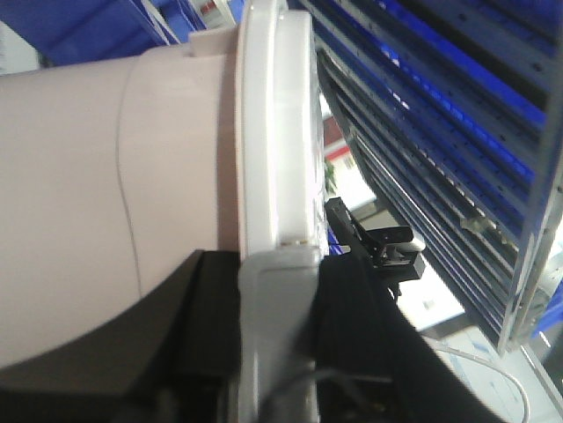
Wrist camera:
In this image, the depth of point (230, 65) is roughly 125 millimeters.
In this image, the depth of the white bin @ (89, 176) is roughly 120 millimeters.
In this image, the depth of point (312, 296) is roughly 95 millimeters.
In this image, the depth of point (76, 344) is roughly 70 millimeters.
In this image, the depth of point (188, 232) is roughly 119 millimeters.
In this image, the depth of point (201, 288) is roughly 94 millimeters.
